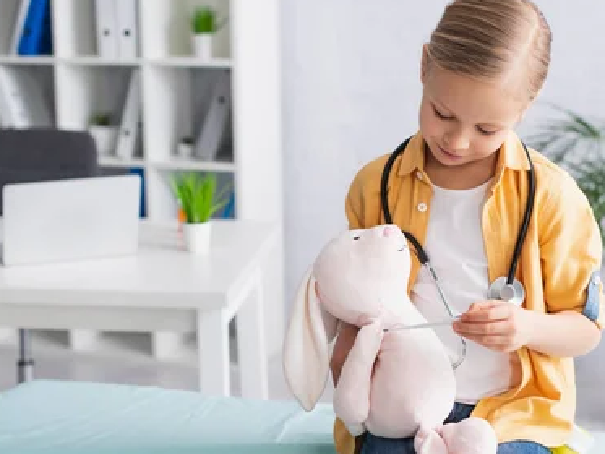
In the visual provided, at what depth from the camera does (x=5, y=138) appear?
3119 millimetres

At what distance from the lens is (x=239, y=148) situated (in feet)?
12.0

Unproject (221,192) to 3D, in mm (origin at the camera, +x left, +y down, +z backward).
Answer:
(264, -113, -3857)

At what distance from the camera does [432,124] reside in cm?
157

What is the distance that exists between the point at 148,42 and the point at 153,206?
0.54 meters

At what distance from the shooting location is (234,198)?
3789mm

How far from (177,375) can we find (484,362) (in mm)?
2155

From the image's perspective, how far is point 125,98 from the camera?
161 inches

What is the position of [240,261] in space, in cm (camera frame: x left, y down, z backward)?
(12, 7, -239)

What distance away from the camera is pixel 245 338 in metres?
2.62

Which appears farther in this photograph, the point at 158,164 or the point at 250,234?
the point at 158,164

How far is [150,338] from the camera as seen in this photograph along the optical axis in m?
4.01

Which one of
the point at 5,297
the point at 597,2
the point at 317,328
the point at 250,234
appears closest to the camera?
the point at 317,328

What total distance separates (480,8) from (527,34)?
0.23ft

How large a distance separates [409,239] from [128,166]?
234cm

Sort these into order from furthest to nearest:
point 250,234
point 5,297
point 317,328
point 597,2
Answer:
1. point 597,2
2. point 250,234
3. point 5,297
4. point 317,328

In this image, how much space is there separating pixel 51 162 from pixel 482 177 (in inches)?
64.6

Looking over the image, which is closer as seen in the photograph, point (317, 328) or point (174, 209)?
point (317, 328)

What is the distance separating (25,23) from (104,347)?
1.10m

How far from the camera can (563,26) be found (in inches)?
138

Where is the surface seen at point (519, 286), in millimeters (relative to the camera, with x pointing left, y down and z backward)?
(-301, 82, -1619)

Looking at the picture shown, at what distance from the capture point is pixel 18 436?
1.96 metres
